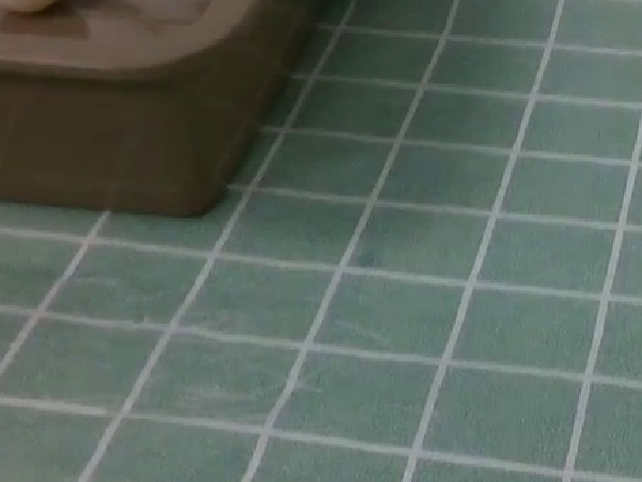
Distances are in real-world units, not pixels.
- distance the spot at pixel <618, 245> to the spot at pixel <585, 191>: 35 mm
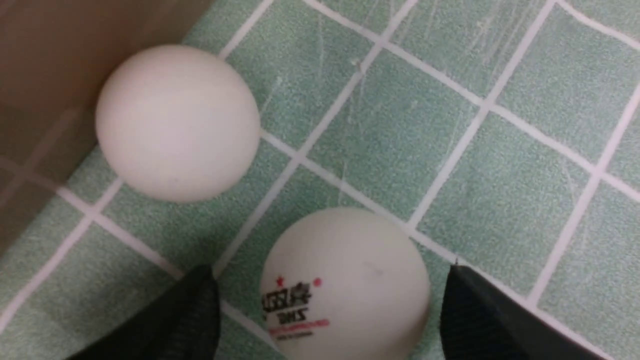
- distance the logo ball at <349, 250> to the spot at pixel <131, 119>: 54 mm
